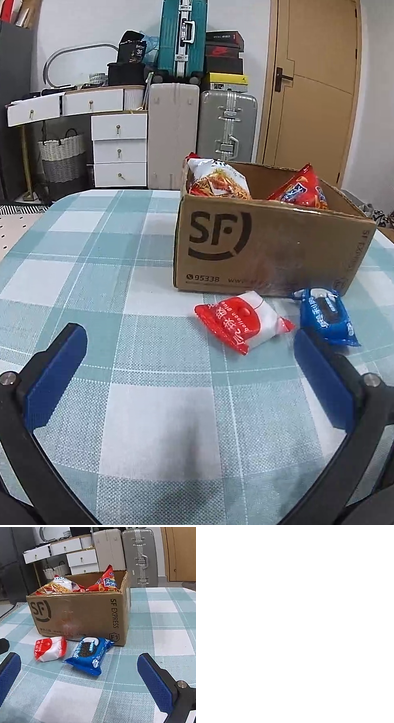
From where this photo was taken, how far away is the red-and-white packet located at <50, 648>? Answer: roughly 27.8 centimetres
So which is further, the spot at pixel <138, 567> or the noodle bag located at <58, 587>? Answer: the spot at pixel <138, 567>
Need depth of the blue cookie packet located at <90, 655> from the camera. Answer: roughly 24.3 centimetres
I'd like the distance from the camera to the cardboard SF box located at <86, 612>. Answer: roughly 26.4 centimetres
